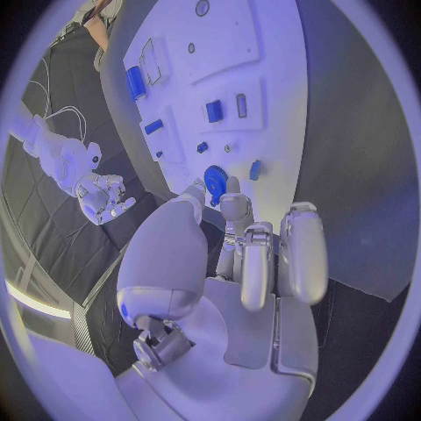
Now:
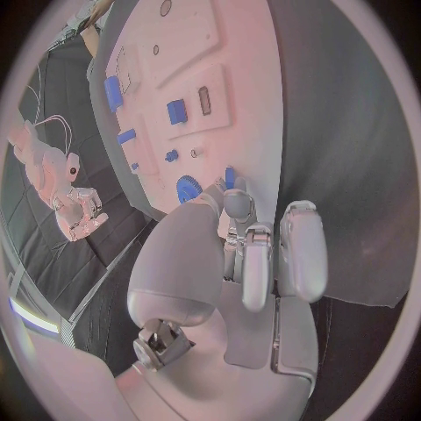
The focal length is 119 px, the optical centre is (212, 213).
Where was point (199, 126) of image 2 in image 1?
[233, 126]
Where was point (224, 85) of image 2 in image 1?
[260, 96]
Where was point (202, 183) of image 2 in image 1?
[229, 174]
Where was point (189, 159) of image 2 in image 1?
[221, 152]
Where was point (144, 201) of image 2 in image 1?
[162, 186]
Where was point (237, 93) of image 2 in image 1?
[270, 104]
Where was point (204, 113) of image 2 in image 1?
[240, 116]
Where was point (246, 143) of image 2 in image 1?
[274, 145]
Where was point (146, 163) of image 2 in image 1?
[172, 152]
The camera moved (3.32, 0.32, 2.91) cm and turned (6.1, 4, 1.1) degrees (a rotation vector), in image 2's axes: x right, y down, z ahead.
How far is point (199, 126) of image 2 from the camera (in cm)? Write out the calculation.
In image 1: (233, 126)
Lens distortion: too large to triangulate
Depth: about 12.7 cm
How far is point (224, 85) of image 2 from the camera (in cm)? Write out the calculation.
In image 1: (260, 96)
Lens distortion: too large to triangulate
Depth: about 8.8 cm
